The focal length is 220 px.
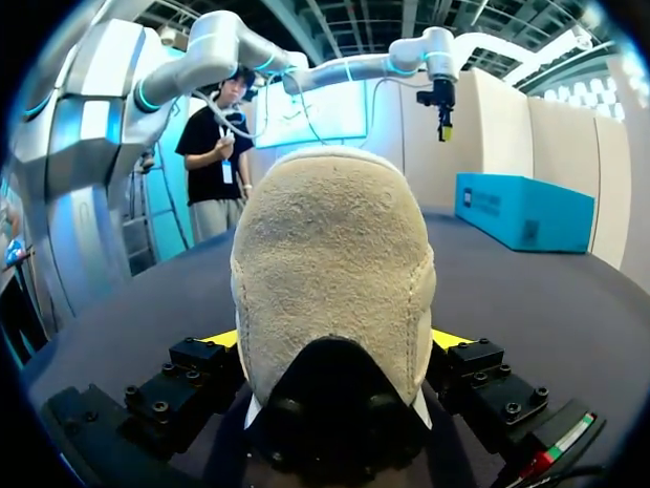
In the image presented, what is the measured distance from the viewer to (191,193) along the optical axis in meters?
1.108

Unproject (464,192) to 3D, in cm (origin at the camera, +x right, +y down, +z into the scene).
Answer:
(40.5, -15.4, 53.9)

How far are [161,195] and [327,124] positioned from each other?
172.5 centimetres

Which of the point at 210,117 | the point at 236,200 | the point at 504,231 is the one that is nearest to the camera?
the point at 504,231

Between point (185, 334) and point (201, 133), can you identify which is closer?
point (185, 334)

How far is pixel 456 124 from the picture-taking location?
1325 millimetres

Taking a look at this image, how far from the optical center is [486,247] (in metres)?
0.332

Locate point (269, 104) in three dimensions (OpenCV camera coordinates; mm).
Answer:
(-528, -1299, 1721)

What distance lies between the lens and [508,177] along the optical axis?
305 millimetres

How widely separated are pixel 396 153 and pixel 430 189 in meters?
0.425

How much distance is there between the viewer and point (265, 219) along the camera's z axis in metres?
0.055

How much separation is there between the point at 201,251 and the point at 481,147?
5.944 feet

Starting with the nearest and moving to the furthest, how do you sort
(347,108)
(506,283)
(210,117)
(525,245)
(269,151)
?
1. (506,283)
2. (525,245)
3. (210,117)
4. (347,108)
5. (269,151)

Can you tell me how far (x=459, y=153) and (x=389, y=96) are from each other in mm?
802

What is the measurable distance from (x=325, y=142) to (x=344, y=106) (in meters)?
0.340

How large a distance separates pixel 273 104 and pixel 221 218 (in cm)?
125.2

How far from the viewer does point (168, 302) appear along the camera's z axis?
0.205 metres

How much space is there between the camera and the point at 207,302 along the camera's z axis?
0.210 meters

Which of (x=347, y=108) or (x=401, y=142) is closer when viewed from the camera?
(x=347, y=108)

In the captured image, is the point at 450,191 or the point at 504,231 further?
the point at 450,191

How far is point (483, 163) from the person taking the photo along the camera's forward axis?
1268 mm

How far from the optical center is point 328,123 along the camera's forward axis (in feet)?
5.205

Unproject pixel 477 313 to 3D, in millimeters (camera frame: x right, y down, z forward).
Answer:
(143, 65, 165)
